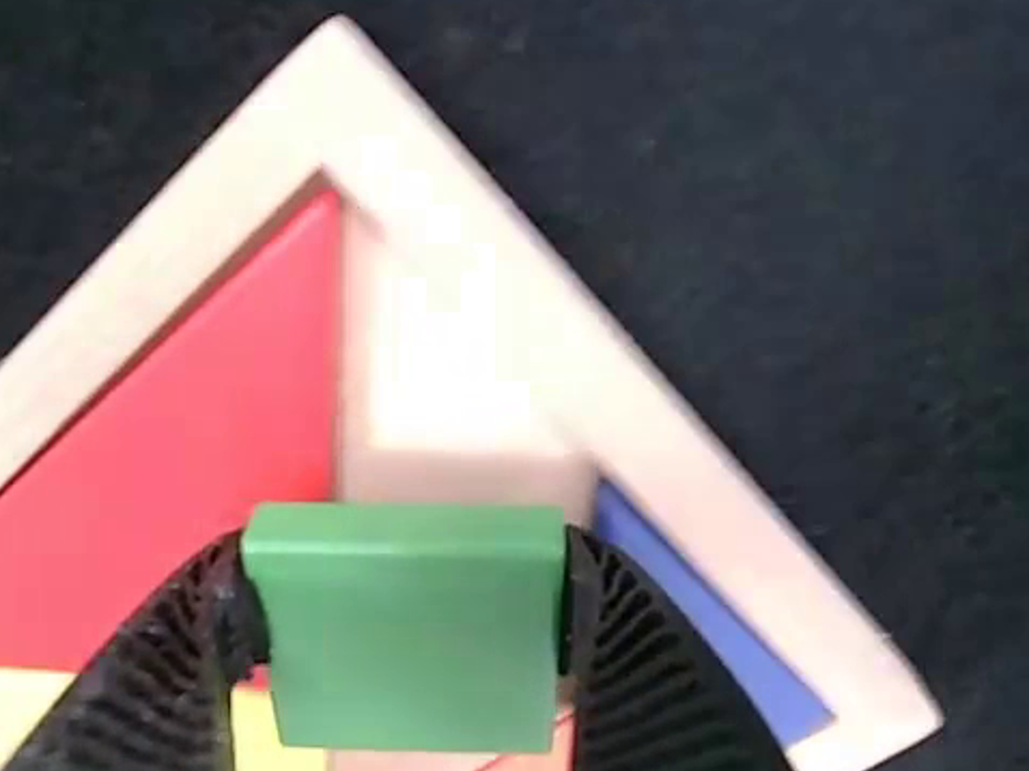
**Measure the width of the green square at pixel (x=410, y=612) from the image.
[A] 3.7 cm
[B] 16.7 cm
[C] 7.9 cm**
A

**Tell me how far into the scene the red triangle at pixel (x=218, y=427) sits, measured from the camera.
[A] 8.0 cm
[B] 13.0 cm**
B

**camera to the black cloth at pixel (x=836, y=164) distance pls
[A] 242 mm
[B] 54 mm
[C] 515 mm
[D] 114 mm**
D

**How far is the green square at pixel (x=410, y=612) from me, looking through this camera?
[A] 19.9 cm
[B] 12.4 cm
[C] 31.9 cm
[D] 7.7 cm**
B

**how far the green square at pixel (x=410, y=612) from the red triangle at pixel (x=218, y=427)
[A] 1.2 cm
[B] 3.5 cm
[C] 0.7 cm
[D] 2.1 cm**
B

